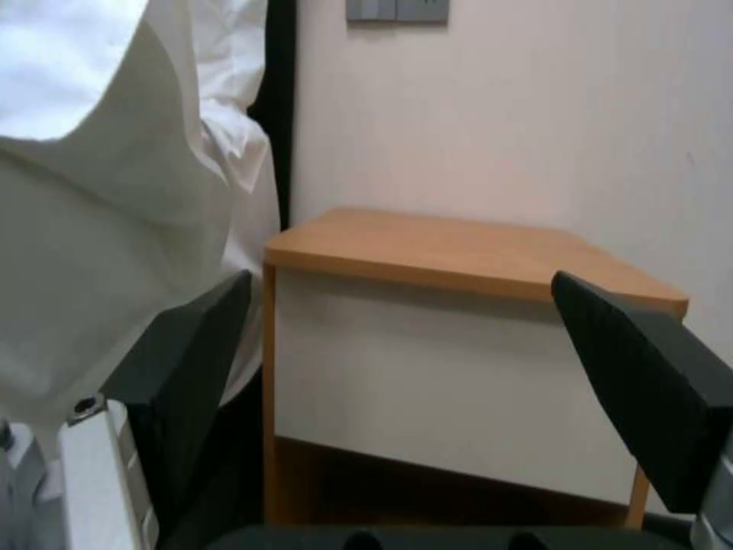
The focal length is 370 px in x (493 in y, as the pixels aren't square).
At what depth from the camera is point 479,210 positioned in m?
0.661

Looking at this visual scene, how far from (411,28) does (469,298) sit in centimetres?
43.0

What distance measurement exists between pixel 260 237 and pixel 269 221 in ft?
0.192

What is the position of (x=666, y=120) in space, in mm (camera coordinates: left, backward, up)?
(-470, -592, 182)

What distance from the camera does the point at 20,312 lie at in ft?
0.542

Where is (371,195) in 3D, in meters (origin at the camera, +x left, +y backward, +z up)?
(-0.004, -0.685, 0.107)

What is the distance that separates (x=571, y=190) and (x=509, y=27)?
0.226m

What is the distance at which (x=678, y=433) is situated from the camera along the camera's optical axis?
7.3 centimetres

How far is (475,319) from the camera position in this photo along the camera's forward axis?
353mm

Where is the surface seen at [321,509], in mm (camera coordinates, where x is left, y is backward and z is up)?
(81, -630, -298)

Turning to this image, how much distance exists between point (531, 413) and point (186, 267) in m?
0.317

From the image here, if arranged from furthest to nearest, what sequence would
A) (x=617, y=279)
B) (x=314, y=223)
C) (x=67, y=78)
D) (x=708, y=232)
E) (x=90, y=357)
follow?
1. (x=708, y=232)
2. (x=314, y=223)
3. (x=617, y=279)
4. (x=90, y=357)
5. (x=67, y=78)

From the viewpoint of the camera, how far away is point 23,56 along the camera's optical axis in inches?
3.78

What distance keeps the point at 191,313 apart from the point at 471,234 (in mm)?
477

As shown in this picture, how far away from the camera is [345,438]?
1.316 feet

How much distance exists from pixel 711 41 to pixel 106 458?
0.802 metres

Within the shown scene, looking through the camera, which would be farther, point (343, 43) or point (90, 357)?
point (343, 43)

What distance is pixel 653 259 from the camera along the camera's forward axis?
630 millimetres

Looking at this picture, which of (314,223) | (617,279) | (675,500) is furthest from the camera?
(314,223)

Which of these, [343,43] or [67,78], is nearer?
[67,78]

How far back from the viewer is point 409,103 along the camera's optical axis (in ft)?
2.130

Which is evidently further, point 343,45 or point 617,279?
point 343,45

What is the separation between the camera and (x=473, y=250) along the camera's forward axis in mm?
419
